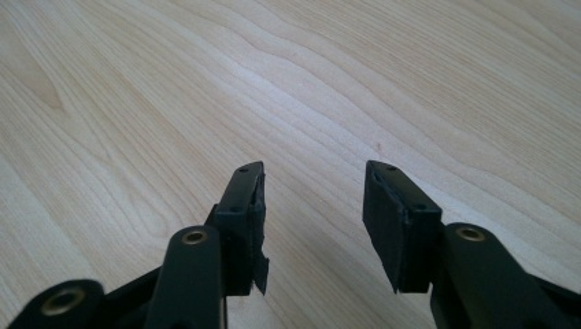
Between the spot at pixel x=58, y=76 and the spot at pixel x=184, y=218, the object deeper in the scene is the spot at pixel x=58, y=76.
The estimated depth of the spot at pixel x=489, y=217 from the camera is 14cm.
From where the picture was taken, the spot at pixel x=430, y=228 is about 7cm away.
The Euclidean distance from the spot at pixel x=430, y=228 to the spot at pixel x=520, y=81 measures 15cm.
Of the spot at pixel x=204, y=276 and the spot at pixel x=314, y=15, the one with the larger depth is the spot at pixel x=314, y=15.
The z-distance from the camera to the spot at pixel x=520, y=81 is 17cm.
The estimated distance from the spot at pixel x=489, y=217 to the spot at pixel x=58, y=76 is 26cm.
